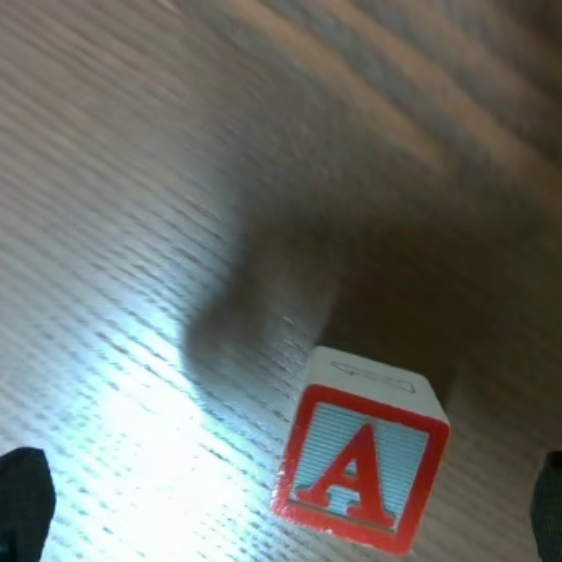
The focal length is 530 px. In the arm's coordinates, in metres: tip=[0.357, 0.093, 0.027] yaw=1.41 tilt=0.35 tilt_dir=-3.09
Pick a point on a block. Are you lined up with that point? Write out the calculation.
Block: pixel (368, 439)
Where the gripper would land: (284, 462)
Error right in the image ≈ 0.015 m
Error up in the image ≈ 0.006 m
Image right, in the arm's axes = (cos(yaw), sin(yaw)) = (cos(1.41), sin(1.41)) = (0.160, 0.987)
Image up, in the arm's axes = (-sin(yaw), cos(yaw)) = (-0.987, 0.160)
Move = error right * image right + error up * image up = 0.015 * (0.160, 0.987) + 0.006 * (-0.987, 0.160) = (-0.004, 0.016) m
Goal = tip + move = (0.357, 0.093) + (-0.004, 0.016) = (0.353, 0.109) m
Distance to move = sqrt((-0.004)^2 + 0.016^2) = 0.016 m
Lined up (within 0.02 m)? 0.016 < 0.02, so yes
